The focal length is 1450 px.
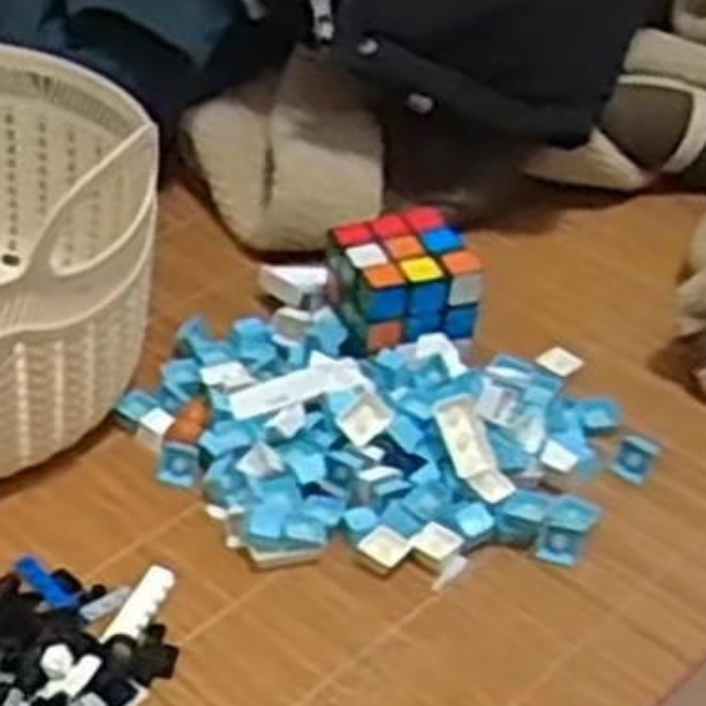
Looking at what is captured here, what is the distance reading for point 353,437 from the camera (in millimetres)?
679

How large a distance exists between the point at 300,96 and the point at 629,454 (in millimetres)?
308

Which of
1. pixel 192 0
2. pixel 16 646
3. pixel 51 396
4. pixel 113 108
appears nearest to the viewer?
pixel 16 646

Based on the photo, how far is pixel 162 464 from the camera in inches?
26.41

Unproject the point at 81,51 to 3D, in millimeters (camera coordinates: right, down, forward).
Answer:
(-151, -167, 810)

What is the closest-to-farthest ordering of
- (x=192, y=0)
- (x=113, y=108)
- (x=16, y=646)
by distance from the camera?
(x=16, y=646) → (x=113, y=108) → (x=192, y=0)

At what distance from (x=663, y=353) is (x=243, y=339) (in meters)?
0.22

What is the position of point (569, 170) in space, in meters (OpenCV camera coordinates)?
(0.127, -0.107, 0.873)

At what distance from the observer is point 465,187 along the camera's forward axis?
0.87 metres

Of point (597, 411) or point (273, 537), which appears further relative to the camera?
point (597, 411)

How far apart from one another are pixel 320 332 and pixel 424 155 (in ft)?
0.54

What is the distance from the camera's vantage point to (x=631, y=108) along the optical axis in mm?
882

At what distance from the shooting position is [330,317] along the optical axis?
0.74 m

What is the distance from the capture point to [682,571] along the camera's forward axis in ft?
2.13

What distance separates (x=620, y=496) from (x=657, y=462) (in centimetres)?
3.2

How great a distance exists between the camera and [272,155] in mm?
829

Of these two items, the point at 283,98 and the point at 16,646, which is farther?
the point at 283,98

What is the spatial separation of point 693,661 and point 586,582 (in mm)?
57

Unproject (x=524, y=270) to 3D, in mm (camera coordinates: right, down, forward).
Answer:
(96, -46, 827)

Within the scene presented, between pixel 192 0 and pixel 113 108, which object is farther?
pixel 192 0

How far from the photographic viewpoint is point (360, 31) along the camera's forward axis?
786mm

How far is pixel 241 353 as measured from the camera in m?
0.74

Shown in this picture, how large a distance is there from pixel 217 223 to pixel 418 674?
34.8 cm
